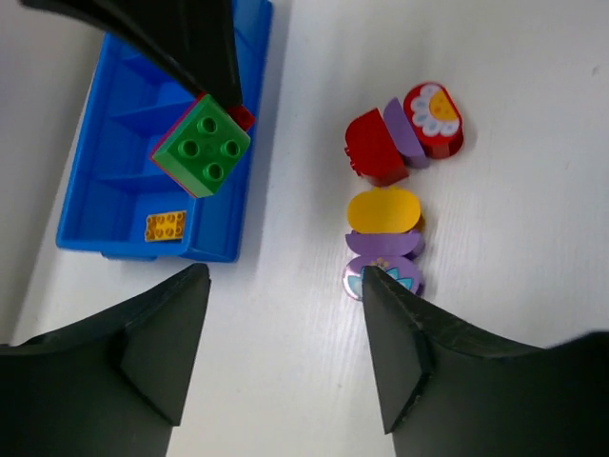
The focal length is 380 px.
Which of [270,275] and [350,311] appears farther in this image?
[270,275]

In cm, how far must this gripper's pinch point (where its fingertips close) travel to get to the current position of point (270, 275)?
24.1

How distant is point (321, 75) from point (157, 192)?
24.9 centimetres

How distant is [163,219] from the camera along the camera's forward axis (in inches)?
17.18

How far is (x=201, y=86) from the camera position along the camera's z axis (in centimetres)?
19.8

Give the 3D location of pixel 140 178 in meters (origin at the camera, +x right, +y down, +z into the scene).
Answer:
(-0.180, -0.061, 0.428)

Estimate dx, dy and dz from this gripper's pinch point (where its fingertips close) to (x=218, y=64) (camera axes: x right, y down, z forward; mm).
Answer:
(-37, -106, 49)

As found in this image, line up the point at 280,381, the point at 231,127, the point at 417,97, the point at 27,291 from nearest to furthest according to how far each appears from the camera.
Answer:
the point at 231,127 < the point at 417,97 < the point at 280,381 < the point at 27,291

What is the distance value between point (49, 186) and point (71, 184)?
0.212 metres

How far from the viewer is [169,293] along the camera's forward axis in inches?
4.35

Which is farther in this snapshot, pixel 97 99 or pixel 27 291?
pixel 27 291

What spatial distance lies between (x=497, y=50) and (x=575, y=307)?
0.765ft

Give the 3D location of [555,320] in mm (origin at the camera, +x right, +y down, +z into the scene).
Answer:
(192, 66, 276)

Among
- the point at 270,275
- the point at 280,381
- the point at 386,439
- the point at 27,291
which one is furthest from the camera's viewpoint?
the point at 27,291

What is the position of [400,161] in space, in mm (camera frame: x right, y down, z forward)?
(89, -61, 322)

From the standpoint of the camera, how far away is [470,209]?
1.045 feet

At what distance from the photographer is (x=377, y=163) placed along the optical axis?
331 mm

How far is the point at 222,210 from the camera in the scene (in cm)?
38.9

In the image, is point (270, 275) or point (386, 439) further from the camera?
point (270, 275)

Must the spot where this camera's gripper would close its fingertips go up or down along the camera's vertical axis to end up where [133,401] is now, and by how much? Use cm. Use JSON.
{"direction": "down", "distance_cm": 2.2}

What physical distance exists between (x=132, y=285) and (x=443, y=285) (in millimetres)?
367

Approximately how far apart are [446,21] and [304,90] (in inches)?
6.24

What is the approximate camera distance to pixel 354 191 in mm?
369

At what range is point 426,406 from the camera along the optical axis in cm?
7.5

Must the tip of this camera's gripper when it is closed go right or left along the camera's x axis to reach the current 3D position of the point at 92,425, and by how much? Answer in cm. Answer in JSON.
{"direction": "left", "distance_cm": 3.3}

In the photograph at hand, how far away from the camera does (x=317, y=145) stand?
0.400 metres

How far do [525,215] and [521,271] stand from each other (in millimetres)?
46
